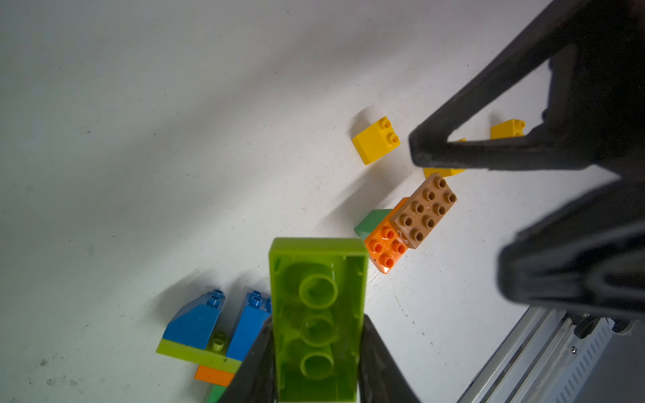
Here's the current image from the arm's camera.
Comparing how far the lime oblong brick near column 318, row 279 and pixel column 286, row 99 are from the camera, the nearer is the lime oblong brick near column 318, row 279.
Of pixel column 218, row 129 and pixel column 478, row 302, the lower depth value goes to pixel column 218, row 129.
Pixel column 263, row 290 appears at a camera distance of 22 centimeters.
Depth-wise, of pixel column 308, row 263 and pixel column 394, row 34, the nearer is pixel column 308, row 263.
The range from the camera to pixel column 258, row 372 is 7 centimeters.
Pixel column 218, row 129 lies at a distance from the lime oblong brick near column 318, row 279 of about 19 centimeters.
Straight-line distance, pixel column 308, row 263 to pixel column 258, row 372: 3 centimeters.
